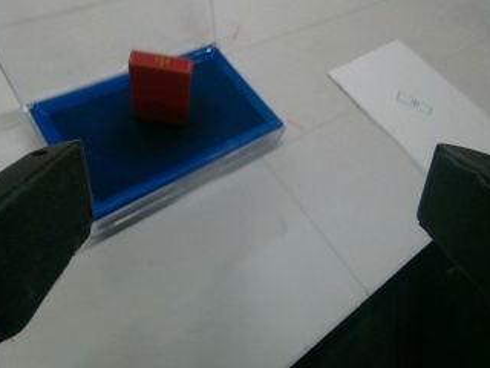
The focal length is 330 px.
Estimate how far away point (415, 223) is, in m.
0.222
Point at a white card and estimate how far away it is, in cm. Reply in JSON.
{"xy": [414, 103], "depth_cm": 27.9}
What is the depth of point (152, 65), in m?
0.171
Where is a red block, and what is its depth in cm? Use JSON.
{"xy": [160, 72], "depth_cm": 17.3}
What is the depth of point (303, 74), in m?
0.272
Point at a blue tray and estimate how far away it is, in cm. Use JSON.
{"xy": [143, 154], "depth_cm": 19.3}
